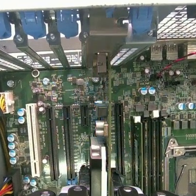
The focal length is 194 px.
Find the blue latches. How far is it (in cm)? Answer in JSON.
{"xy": [33, 21], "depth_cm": 10.4}
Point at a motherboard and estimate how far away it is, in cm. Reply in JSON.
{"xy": [168, 92], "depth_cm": 23.4}
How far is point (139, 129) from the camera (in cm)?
21.0
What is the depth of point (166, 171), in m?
0.243
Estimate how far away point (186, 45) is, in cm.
20.3
